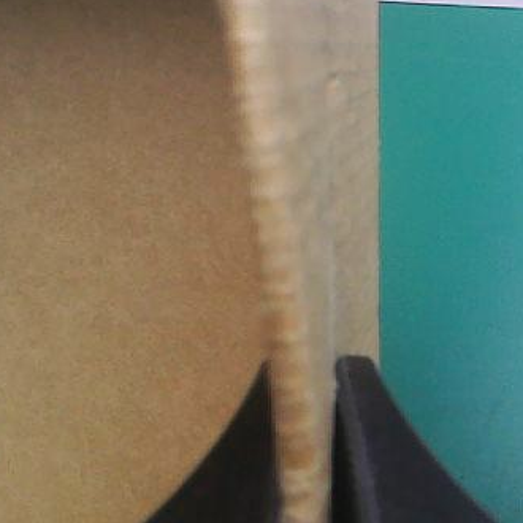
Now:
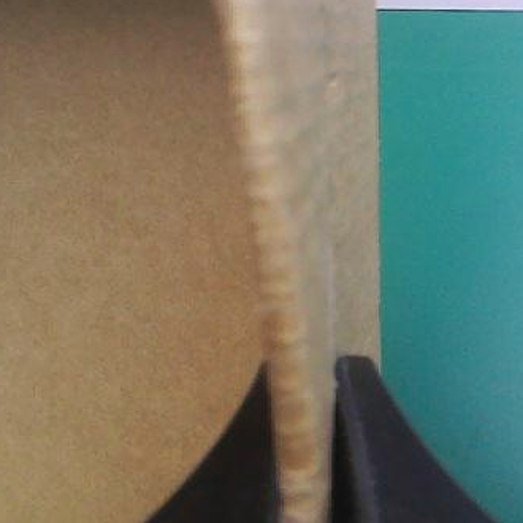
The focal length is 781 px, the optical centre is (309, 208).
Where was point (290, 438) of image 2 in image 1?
on the gripper
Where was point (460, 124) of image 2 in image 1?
[473, 121]
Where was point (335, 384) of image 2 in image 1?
on the gripper
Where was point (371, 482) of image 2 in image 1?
on the gripper
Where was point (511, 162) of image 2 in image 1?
out of view
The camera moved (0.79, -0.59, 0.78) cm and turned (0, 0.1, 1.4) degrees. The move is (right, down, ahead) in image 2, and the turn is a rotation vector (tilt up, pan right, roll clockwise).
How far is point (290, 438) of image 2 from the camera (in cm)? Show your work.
Same point in image 1: it moves with the camera, so can't triangulate
Depth by eye ≈ 9.1 cm
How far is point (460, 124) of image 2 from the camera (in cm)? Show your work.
Same point in image 1: (473, 121)
Lens distortion: small
Corrected for the turn = (473, 121) rotated by (0, -0.1, -1.4) degrees = (469, 117)
Parallax in x = 469 − 460 = 9 px, too small to triangulate
Depth by eye ≈ 52.9 cm
